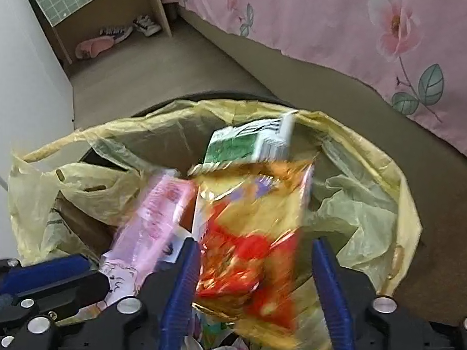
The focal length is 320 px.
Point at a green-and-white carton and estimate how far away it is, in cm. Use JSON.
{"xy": [250, 142], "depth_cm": 20.3}
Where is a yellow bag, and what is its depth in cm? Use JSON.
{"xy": [382, 182], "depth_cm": 14.9}
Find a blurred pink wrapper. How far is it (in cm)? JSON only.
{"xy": [154, 223], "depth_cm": 18.4}
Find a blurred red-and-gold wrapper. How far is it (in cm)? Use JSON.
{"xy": [250, 233], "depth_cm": 14.8}
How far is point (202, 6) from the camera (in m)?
1.07
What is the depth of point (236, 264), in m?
0.14
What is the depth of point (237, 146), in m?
0.21
